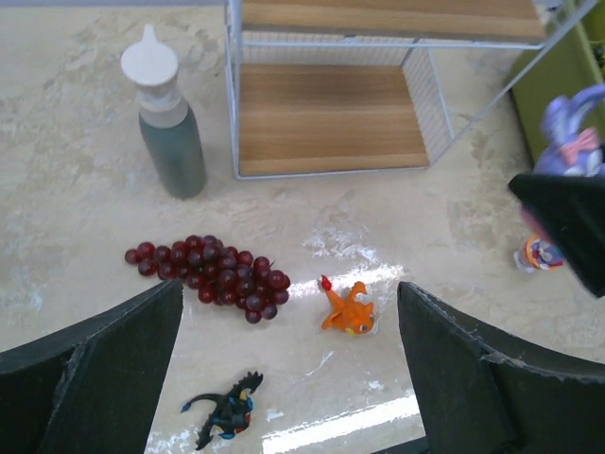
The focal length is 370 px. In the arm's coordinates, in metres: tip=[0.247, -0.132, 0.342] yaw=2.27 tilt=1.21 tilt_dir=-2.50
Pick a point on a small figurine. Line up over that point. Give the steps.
Small figurine: pixel (230, 416)
Spot straight below the gripper: (254, 343)
Gap right in the picture ≈ -0.023 m
Gap up in the picture ≈ -0.074 m
Picture right, in the arm's axes = (cos(yaw), sin(yaw)) = (cos(2.27), sin(2.27)) = (-0.644, 0.765)
Picture up, in the arm's axes = (-sin(yaw), cos(yaw)) = (-0.765, -0.644)
Move = gap right · picture right + gap up · picture up = -0.023 · (-0.644, 0.765) + (-0.074) · (-0.765, -0.644) = (0.071, 0.030) m
New position = tip + move = (0.247, -0.132) + (0.071, 0.030) = (0.318, -0.102) m
Distance to move = √(0.071² + 0.030²) = 0.077 m
Lined up already (within 0.02 m)? 0.077 ≥ 0.02, so no
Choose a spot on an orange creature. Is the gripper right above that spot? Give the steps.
Orange creature: pixel (352, 316)
Spot straight below the gripper: (254, 343)
Gap right in the picture ≈ 0.109 m
Gap up in the picture ≈ 0.029 m
Picture right, in the arm's axes = (cos(yaw), sin(yaw)) = (cos(2.27), sin(2.27)) = (-0.644, 0.765)
Picture up, in the arm's axes = (-sin(yaw), cos(yaw)) = (-0.765, -0.644)
Move = gap right · picture right + gap up · picture up = 0.109 · (-0.644, 0.765) + 0.029 · (-0.765, -0.644) = (-0.092, 0.065) m
New position = tip + move = (0.247, -0.132) + (-0.092, 0.065) = (0.155, -0.067) m
Distance to move = √((-0.092)² + 0.065²) = 0.113 m
Lined up (within 0.02 m)? 0.113 ≥ 0.02, so no
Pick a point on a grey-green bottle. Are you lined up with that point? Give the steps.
Grey-green bottle: pixel (149, 63)
Spot straight below the gripper: (254, 343)
Gap right in the picture ≈ -0.110 m
Gap up in the picture ≈ 0.216 m
Picture right, in the arm's axes = (cos(yaw), sin(yaw)) = (cos(2.27), sin(2.27)) = (-0.644, 0.765)
Picture up, in the arm's axes = (-sin(yaw), cos(yaw)) = (-0.765, -0.644)
Move = gap right · picture right + gap up · picture up = -0.110 · (-0.644, 0.765) + 0.216 · (-0.765, -0.644) = (-0.094, -0.223) m
New position = tip + move = (0.247, -0.132) + (-0.094, -0.223) = (0.153, -0.355) m
Distance to move = √((-0.094)² + (-0.223)²) = 0.242 m
Lined up (within 0.02 m)? 0.242 ≥ 0.02, so no
